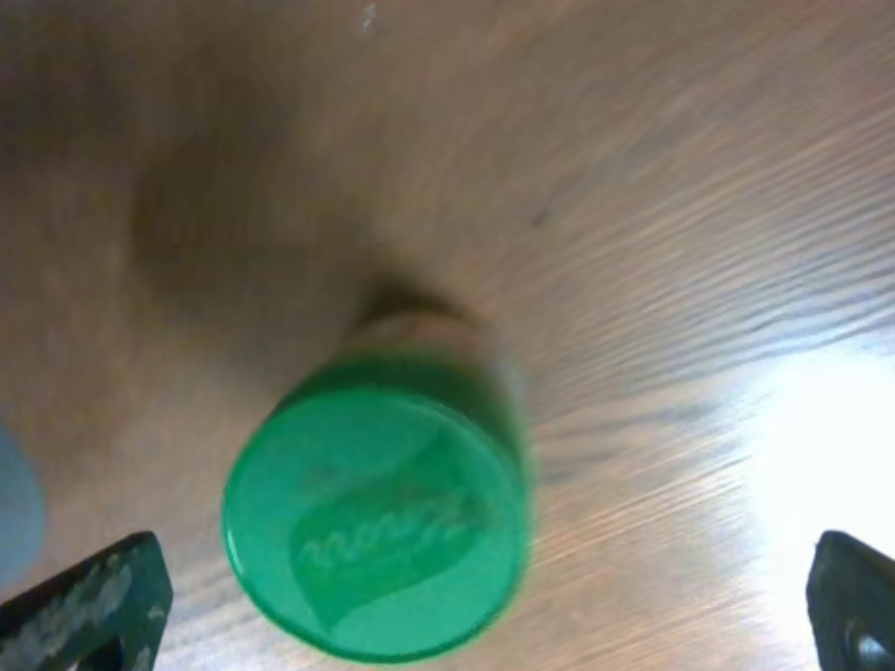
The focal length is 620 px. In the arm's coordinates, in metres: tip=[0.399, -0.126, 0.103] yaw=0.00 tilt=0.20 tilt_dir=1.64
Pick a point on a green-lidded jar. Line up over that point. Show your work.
Green-lidded jar: pixel (378, 510)
Where the gripper would land: (495, 480)
Gap right in the picture ≈ -0.024 m
Gap up in the picture ≈ -0.007 m
Picture right, in the arm's axes = (cos(yaw), sin(yaw)) = (cos(0.00), sin(0.00)) = (1.000, 0.000)
Picture up, in the arm's axes = (-sin(yaw), cos(yaw)) = (0.000, 1.000)
Move = gap right × picture right + gap up × picture up = -0.024 × (1.000, 0.000) + (-0.007) × (0.000, 1.000) = (-0.024, -0.007) m
Goal = tip + move = (0.399, -0.126) + (-0.024, -0.007) = (0.375, -0.133) m
Distance to move = √((-0.024)² + (-0.007)²) = 0.025 m
Lined up to begin with (within 0.02 m)? 0.025 ≥ 0.02, so no
